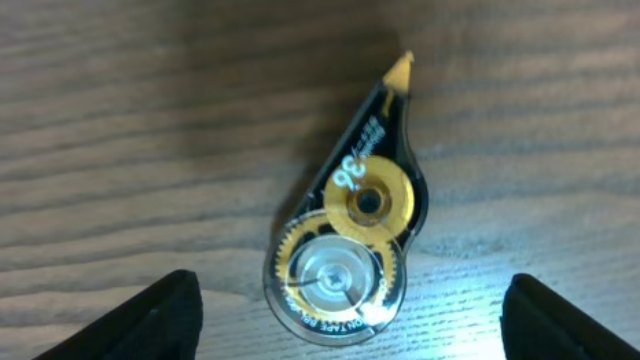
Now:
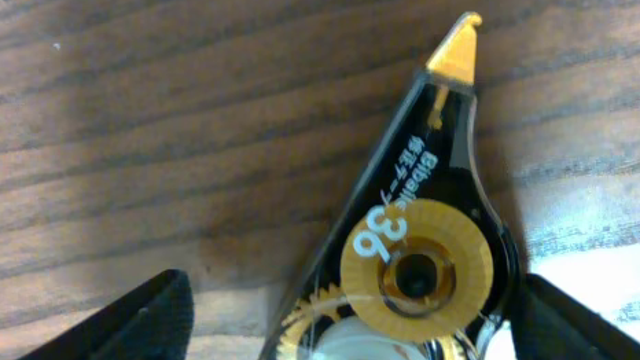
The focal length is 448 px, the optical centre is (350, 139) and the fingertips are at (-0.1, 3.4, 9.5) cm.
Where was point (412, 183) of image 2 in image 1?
[370, 144]
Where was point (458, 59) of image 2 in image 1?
[399, 78]
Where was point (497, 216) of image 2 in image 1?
[417, 169]
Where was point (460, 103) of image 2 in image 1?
[400, 102]
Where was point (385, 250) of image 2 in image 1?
[351, 183]
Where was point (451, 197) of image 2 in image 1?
[391, 154]
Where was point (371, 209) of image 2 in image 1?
[345, 157]
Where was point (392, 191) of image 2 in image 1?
[358, 147]
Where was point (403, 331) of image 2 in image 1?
[359, 236]
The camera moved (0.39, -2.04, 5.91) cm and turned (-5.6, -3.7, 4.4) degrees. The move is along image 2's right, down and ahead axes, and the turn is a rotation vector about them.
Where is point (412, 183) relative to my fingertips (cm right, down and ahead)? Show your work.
Match in image 1: (370, 144)
Lens distortion: small
Without the rotation = (370, 144) rotated by (5.6, 3.7, -4.4) degrees = (398, 97)
Parallax in y = 97 − 183 = -86 px
Pixels from centre = 97 − 139 = -42 px
Depth = (focal length × move down − pixels from centre × move ahead) / parallax = (448 × (-2.04) − (-42) × 5.91) / (-86) = (-913.92 − (-248.22)) / (-86) = -665.7 / (-86) = 7.7 cm
Right of the camera = (x − centre x) × depth / focal length = (412 − 350) × 7.7 / 448 = 1.1 cm
Down from the camera = (y − centre y) × depth / focal length = (183 − 139) × 7.7 / 448 = 0.8 cm
Offset = (right, down, depth) − fingertips = (1.1, 0.8, 7.7) − (-0.1, 3.4, 9.5) = (1.2, -2.6, -1.8) cm
Would the fingertips close on that exact spot? no
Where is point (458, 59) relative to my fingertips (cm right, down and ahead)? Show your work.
Match in image 1: (399, 78)
Lens distortion: small
Without the rotation = (399, 78) rotated by (5.6, 3.7, -4.4) degrees = (423, 27)
Parallax in x = 423 − 458 = -35 px
Pixels from centre = 423 − 350 = 73 px
Depth = (focal length × move right − pixels from centre × move ahead) / parallax = (448 × 0.39 − 73 × 5.91) / (-35) = (174.72 − 431.43) / (-35) = -256.71 / (-35) = 7.3 cm
Right of the camera = (x − centre x) × depth / focal length = (458 − 350) × 7.3 / 448 = 1.8 cm
Down from the camera = (y − centre y) × depth / focal length = (59 − 139) × 7.3 / 448 = -1.3 cm
Offset = (right, down, depth) − fingertips = (1.8, -1.3, 7.3) − (-0.1, 3.4, 9.5) = (1.9, -4.7, -2.2) cm
Would the fingertips close on that exact spot? no
